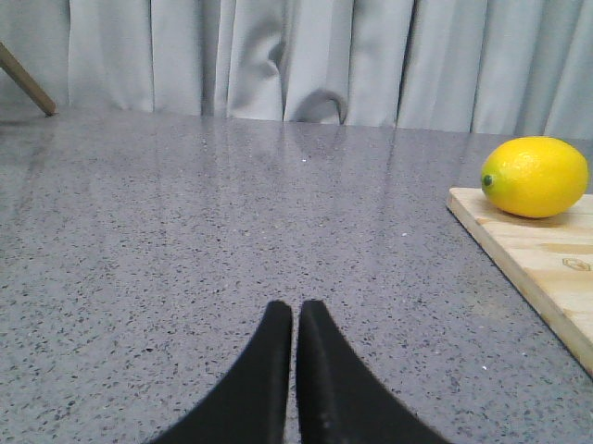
[INFO] the spot at (442, 277) distance to camera (inches): 12.2
[INFO] the spot at (312, 166) depth from viewpoint (inches): 20.5
[INFO] the spot at (186, 184) depth from viewpoint (inches): 17.4
[INFO] farther item, the spot at (62, 255) vs the spot at (487, 122): spot at (487, 122)
[INFO] the spot at (373, 203) depth estimate (inches): 16.9
[INFO] the spot at (311, 49) range from camera (inches): 26.7
